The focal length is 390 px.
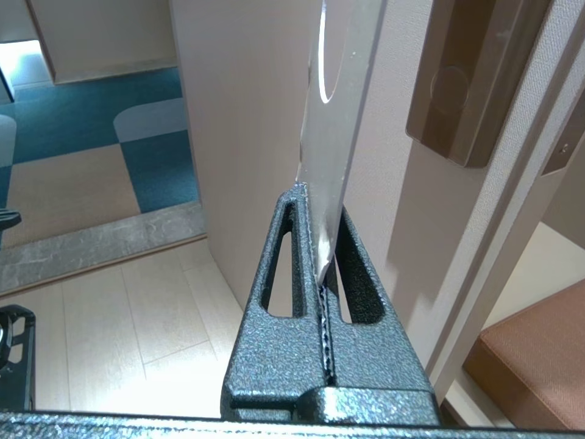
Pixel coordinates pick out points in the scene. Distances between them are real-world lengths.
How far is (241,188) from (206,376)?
54.9 cm

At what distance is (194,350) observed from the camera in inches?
44.39

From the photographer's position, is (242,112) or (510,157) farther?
(242,112)

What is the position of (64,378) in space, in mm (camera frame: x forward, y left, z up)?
(1054, 631, -440)

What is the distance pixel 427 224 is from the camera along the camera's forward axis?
39.8 cm

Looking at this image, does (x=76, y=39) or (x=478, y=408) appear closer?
(x=478, y=408)

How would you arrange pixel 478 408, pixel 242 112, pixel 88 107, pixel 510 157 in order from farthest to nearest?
1. pixel 88 107
2. pixel 242 112
3. pixel 478 408
4. pixel 510 157

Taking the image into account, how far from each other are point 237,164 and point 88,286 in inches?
31.57

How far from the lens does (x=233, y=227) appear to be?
104.2cm

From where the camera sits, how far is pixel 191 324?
3.931ft

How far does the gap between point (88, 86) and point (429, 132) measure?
300.1cm

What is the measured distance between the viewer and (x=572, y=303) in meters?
0.627

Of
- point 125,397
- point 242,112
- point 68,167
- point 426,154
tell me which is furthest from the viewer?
point 68,167

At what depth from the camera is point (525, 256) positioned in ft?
2.714

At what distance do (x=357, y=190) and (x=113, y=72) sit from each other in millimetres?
3066

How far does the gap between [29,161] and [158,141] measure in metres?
0.654

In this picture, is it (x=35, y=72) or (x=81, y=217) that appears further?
(x=35, y=72)

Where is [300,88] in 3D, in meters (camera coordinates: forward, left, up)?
(0.531, -0.011, 0.176)

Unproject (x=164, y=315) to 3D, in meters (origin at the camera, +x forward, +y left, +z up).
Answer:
(1.221, 0.404, -0.302)

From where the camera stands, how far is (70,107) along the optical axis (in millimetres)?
2448

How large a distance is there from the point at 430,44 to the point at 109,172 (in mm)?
1842

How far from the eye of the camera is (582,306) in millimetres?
623

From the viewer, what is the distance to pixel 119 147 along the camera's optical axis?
205.6 centimetres
